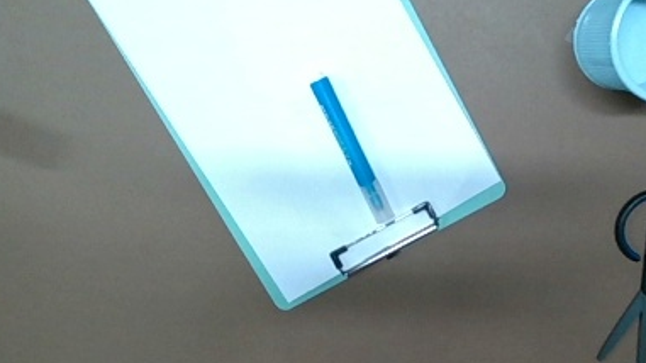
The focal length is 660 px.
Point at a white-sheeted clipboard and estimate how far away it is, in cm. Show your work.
Pixel: (226, 58)
Opposite edges: (184, 155), (418, 15)
Apparent size = √((418 − 184)² + (155 − 15)²) = 273 px
Actual size ≈ 22.3 cm
Depth = focal length × actual size ÷ apparent size = 660 × 22.3 ÷ 273 = 53.9 cm
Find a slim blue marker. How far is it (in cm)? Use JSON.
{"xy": [350, 148], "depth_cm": 53.1}
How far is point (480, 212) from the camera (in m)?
0.557
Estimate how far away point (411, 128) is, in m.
0.539
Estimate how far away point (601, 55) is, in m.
0.461
